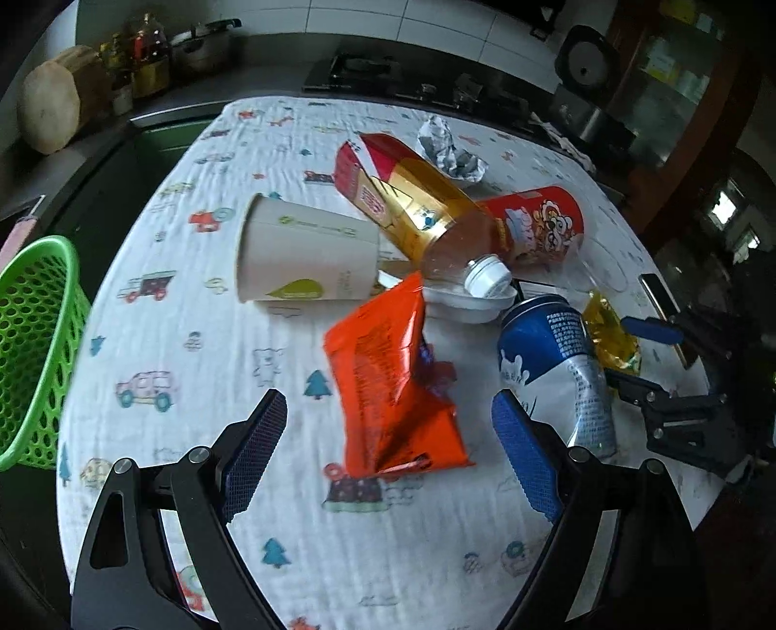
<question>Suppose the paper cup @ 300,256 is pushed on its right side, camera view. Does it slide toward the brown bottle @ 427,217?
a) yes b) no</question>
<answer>b) no</answer>
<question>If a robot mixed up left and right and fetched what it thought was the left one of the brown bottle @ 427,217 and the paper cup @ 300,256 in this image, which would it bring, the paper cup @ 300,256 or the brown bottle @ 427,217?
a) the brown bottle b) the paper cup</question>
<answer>a) the brown bottle</answer>
